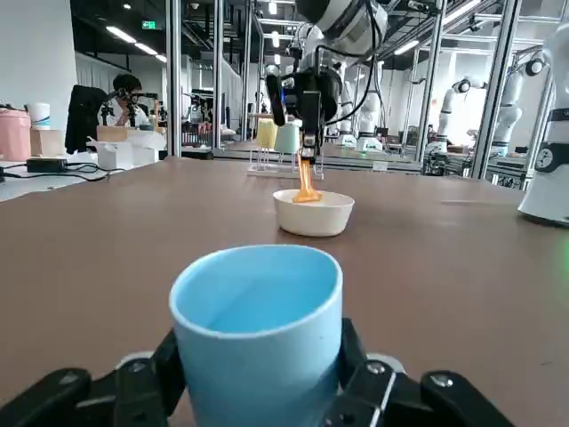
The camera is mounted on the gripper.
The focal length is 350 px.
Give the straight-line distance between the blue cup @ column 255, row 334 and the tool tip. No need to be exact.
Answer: Roughly 6 centimeters
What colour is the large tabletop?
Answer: Brown
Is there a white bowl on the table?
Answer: Yes, a white bowl is on the table.
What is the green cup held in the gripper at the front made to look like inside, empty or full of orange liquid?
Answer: The cup held in the gripper is light blue, not green, and it looks empty.
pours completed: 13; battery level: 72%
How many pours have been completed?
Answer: 13 pours
